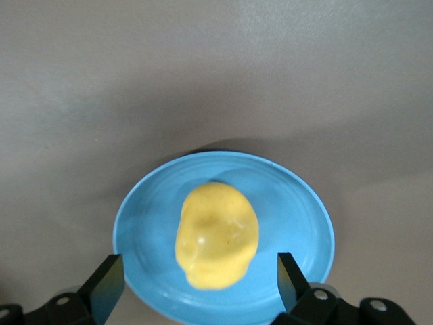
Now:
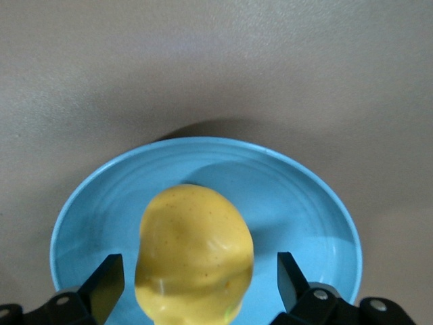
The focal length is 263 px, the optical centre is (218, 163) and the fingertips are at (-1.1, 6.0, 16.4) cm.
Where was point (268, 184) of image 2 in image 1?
[272, 186]
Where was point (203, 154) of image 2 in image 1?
[227, 162]
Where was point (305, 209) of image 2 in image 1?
[297, 207]
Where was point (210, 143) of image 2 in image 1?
[233, 155]
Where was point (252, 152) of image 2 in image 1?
[262, 163]
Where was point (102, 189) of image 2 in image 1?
[154, 182]
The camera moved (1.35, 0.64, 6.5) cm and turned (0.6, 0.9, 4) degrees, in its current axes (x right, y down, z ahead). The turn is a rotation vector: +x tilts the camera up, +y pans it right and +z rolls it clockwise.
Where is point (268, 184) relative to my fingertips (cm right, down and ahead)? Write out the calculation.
In image 1: (272, 186)
Lens distortion: small
With the camera's turn undone = (272, 186) rotated by (-0.6, -0.9, -4) degrees = (269, 185)
Parallax in x = 269 - 268 = 1 px, too small to triangulate
Depth by eye ~ 16.4 cm
Right of the camera = (x - centre x) * depth / focal length = (268 - 218) * 16.4 / 263 = 3.1 cm
Down from the camera = (y - centre y) * depth / focal length = (184 - 163) * 16.4 / 263 = 1.3 cm
From the fingertips = (right, down, depth) - fingertips = (3.1, 1.3, 16.4) - (-1.1, 6.0, 16.4) = (4.2, -4.7, 0.0) cm
Is that point where the fingertips would close? no
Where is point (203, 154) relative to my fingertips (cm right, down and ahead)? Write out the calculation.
In image 1: (227, 162)
Lens distortion: small
With the camera's turn undone = (227, 162) rotated by (-0.6, -0.9, -4) degrees = (223, 164)
Parallax in x = 223 - 203 = 20 px
Pixels from centre = 223 - 218 = 5 px
Depth = (focal length * move right - pixels from centre * move ahead) / parallax = (263 * 1.35 - 5 * 6.5) / 20 = (355.05 - 32.5) / 20 = 322.55 / 20 = 16.1 cm
Right of the camera = (x - centre x) * depth / focal length = (203 - 218) * 16.1 / 263 = -0.9 cm
Down from the camera = (y - centre y) * depth / focal length = (154 - 163) * 16.1 / 263 = -0.6 cm
From the fingertips = (right, down, depth) - fingertips = (-0.9, -0.6, 16.1) - (-1.1, 6.0, 16.4) = (0.2, -6.6, -0.3) cm
Is that point where the fingertips would close? no
